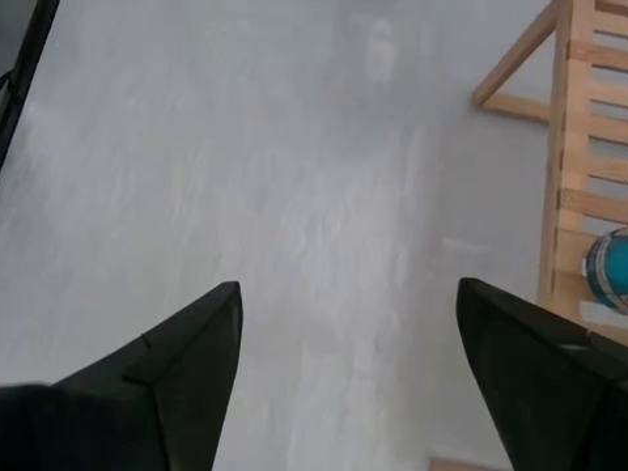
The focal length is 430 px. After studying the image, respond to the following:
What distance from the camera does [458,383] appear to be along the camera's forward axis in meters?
0.411

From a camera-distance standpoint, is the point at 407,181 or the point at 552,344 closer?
the point at 552,344

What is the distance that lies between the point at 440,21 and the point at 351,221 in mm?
262

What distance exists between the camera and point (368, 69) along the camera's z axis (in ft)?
1.543

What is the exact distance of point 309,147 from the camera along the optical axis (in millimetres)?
447

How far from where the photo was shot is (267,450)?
38.6 cm

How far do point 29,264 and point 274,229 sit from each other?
23.8cm

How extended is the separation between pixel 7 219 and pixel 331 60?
370mm

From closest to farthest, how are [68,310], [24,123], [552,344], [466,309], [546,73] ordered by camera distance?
[552,344], [466,309], [68,310], [24,123], [546,73]

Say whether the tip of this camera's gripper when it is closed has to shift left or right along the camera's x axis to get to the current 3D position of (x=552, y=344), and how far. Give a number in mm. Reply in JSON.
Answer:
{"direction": "right", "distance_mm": 32}

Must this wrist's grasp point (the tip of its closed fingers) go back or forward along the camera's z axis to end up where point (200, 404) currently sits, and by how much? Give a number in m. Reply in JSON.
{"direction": "back", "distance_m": 0.034}

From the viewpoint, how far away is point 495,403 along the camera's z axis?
88 mm

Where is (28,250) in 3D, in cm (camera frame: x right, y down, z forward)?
(-27.7, 1.5, 40.6)

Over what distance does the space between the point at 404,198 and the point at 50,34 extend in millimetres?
419

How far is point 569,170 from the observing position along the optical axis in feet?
0.909

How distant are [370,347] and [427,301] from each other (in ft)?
0.237

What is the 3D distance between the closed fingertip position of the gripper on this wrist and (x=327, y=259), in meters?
0.316

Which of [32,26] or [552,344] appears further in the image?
[32,26]

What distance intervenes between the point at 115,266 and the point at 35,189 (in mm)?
115

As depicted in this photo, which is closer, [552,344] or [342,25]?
[552,344]

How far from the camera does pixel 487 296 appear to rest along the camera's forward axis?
0.097 m

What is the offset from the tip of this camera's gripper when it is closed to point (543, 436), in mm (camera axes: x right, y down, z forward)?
(30, 16, -36)

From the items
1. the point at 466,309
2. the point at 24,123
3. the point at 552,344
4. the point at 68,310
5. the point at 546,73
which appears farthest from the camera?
the point at 546,73

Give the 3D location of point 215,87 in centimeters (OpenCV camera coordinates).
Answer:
(-10.6, -15.9, 45.4)

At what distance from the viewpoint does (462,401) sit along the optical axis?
408mm

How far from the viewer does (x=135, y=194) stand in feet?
1.392

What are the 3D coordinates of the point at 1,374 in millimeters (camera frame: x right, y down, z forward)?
(-286, 128, 383)
